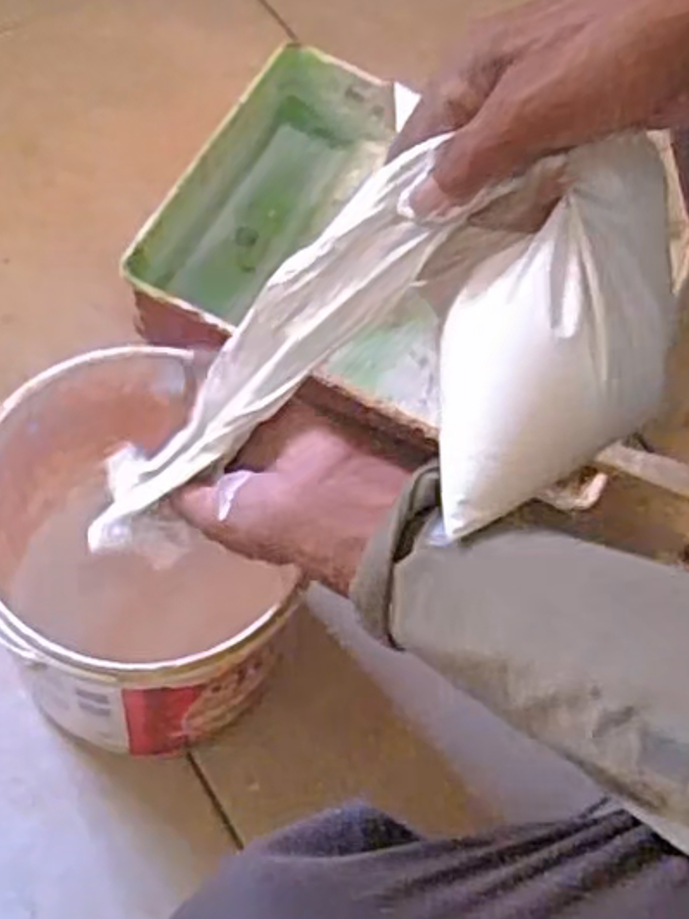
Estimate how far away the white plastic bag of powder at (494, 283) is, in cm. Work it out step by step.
Endpoints: (93, 549), (647, 137)
Actual span ~ 29.4 cm
Apparent span = sqrt((647 - 93)**2 + (549 - 137)**2) = 690 px
Focal length ~ 1040 px
Depth = focal length * actual span / apparent span = 1040 * 29.4 / 690 = 44.3 cm
